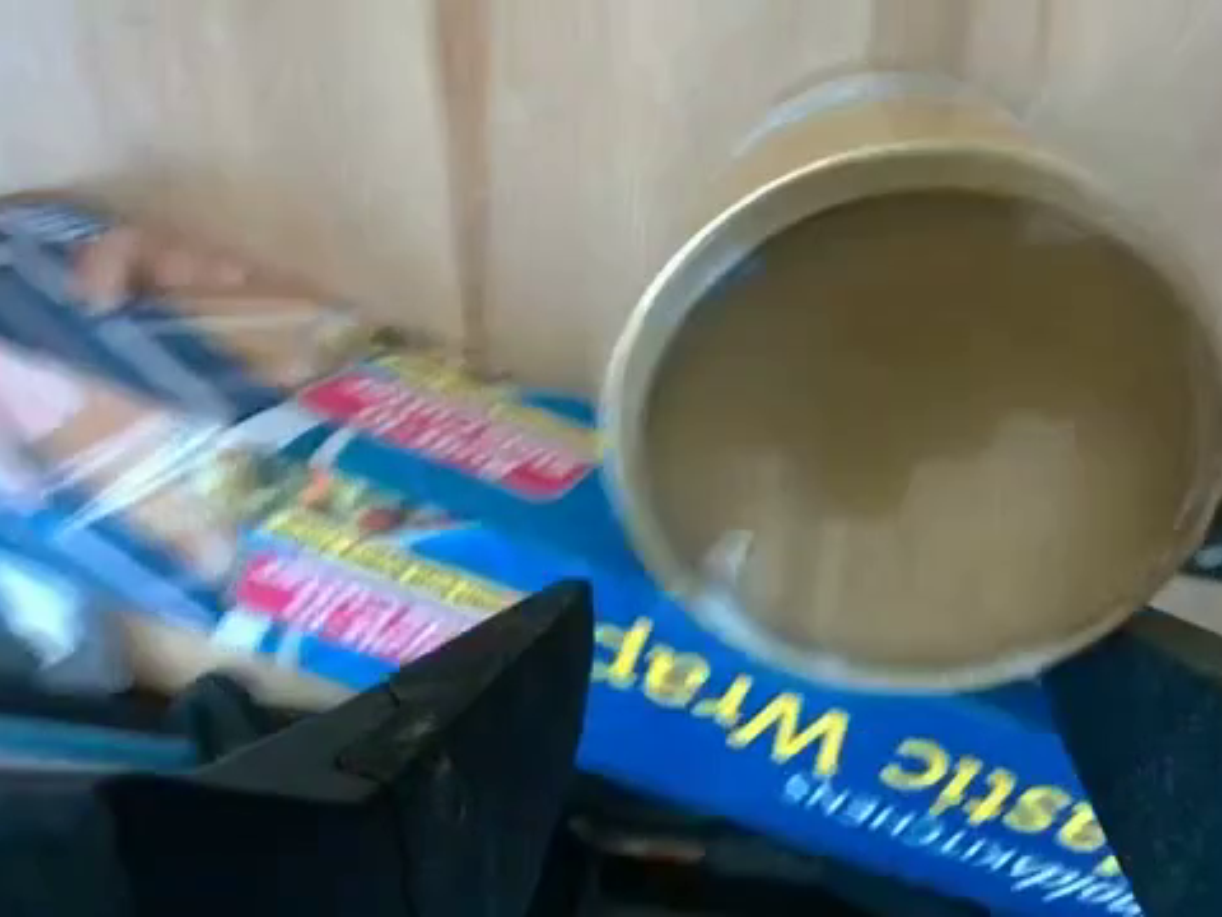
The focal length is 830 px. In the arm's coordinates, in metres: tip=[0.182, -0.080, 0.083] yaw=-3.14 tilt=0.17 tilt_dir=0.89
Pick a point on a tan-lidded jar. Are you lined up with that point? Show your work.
Tan-lidded jar: at (933, 436)
Going straight down, the gripper lands at: (819, 359)
Error right in the image: about 0.012 m
Error up in the image: about 0.032 m, after correcting for the viewing angle (in raw pixels, the point is below the landing spot)
Image right, in the arm's axes = (cos(yaw), sin(yaw)) = (cos(-3.14), sin(-3.14)) = (-1.000, -0.002)
Image up, in the arm's axes = (-sin(yaw), cos(yaw)) = (0.002, -1.000)
Move = error right * image right + error up * image up = 0.012 * (-1.000, -0.002) + 0.032 * (0.002, -1.000) = (-0.012, -0.032) m
New position = tip + move = (0.182, -0.080) + (-0.012, -0.032) = (0.170, -0.112) m
Length of the move = sqrt((-0.012)^2 + (-0.032)^2) = 0.034 m
Lined up (within 0.02 m)? 0.034 >= 0.02, so no
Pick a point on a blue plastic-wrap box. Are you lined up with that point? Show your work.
Blue plastic-wrap box: at (752, 739)
Going straight down, the gripper lands at: (819, 359)
Error right in the image: about -0.010 m
Error up in the image: about -0.065 m
Image right, in the arm's axes = (cos(yaw), sin(yaw)) = (cos(-3.14), sin(-3.14)) = (-1.000, -0.002)
Image up, in the arm's axes = (-sin(yaw), cos(yaw)) = (0.002, -1.000)
Move = error right * image right + error up * image up = -0.010 * (-1.000, -0.002) + (-0.065) * (0.002, -1.000) = (0.010, 0.065) m
New position = tip + move = (0.182, -0.080) + (0.010, 0.065) = (0.192, -0.015) m
Length of the move = sqrt(0.010^2 + 0.065^2) = 0.066 m
Lined up (within 0.02 m)? 0.066 >= 0.02, so no
